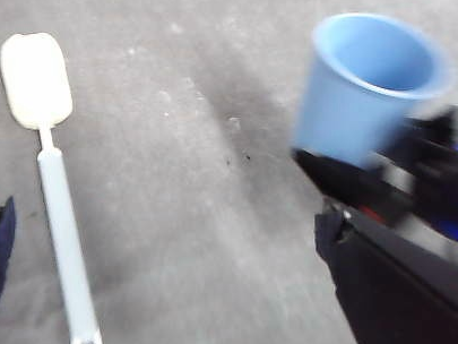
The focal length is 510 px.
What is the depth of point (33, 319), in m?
0.360
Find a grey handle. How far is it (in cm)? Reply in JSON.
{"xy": [85, 335], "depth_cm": 35.5}
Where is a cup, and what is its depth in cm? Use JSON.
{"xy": [377, 67], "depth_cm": 39.8}
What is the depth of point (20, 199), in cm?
41.4
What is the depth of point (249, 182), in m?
0.492
